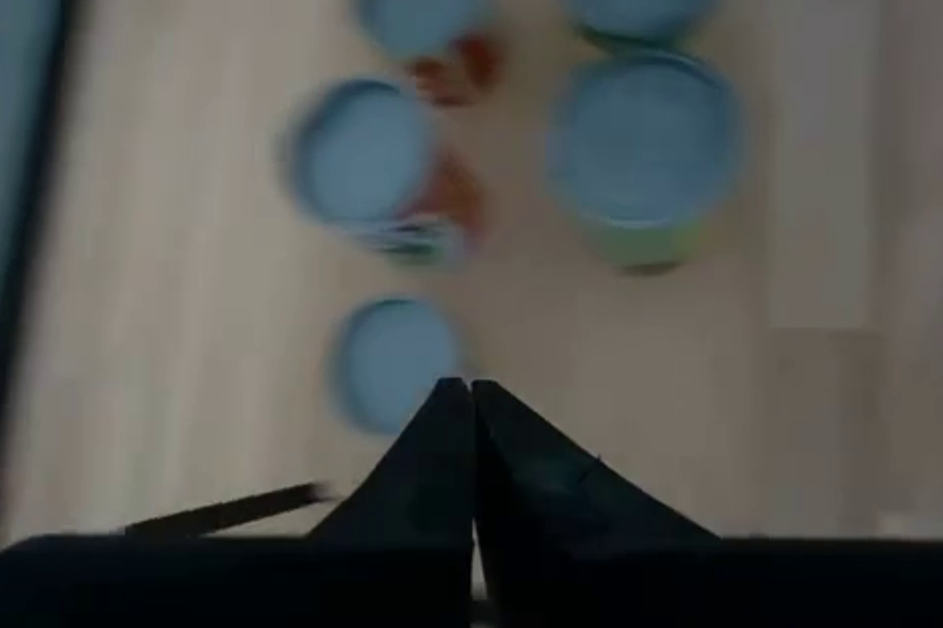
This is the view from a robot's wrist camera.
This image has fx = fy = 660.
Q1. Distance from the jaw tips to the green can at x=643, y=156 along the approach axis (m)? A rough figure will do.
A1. 0.13 metres

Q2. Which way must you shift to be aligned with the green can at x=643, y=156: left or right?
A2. Right

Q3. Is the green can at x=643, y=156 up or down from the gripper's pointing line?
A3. Up

